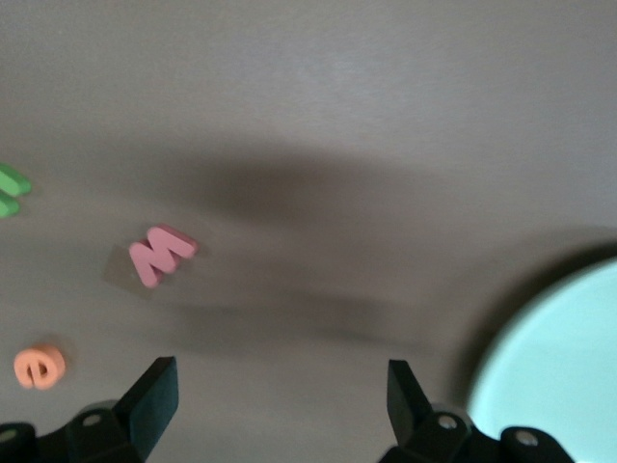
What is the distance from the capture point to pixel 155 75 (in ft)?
0.60

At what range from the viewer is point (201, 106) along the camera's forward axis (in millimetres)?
186

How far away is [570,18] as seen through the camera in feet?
0.57

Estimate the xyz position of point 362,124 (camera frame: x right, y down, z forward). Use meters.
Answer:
(0.026, -0.054, 0.187)

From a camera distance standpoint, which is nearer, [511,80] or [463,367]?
[511,80]

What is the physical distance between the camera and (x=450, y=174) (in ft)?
0.63

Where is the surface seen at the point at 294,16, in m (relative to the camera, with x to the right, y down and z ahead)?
(-0.008, -0.102, 0.175)

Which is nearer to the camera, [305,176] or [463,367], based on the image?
[305,176]

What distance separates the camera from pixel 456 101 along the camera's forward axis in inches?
7.25

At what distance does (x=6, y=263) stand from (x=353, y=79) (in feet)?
0.71

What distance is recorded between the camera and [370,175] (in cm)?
19.4

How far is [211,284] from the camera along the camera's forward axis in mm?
210

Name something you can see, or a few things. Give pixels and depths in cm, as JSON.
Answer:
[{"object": "green plate", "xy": [559, 358], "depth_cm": 21.0}]

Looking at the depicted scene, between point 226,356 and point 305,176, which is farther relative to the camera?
point 226,356

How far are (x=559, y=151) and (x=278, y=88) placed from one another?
0.481 ft

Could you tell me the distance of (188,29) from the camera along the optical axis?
177 mm

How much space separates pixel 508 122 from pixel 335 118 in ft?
0.28

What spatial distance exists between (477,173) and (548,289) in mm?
79
